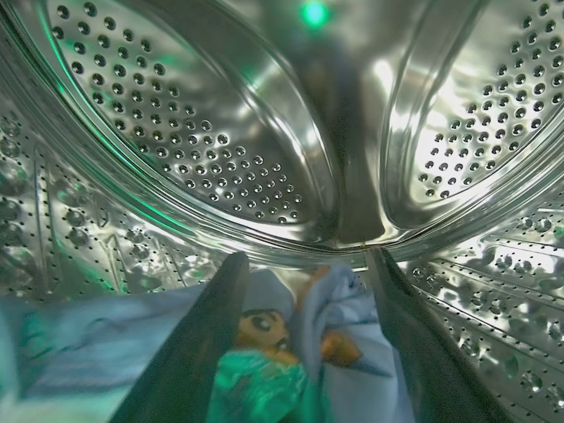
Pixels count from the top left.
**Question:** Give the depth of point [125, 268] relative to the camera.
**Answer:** 27.0 cm

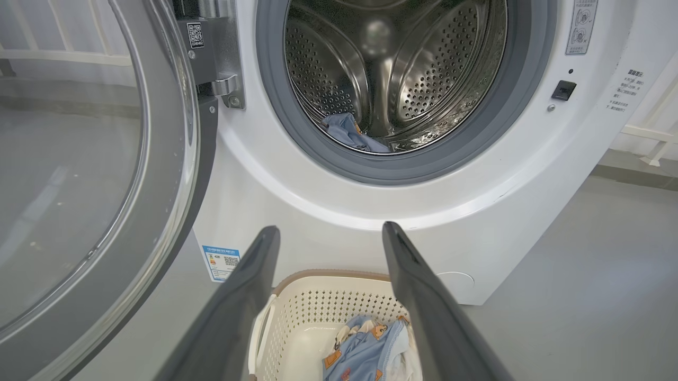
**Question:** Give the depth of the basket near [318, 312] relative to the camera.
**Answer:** 47.7 cm

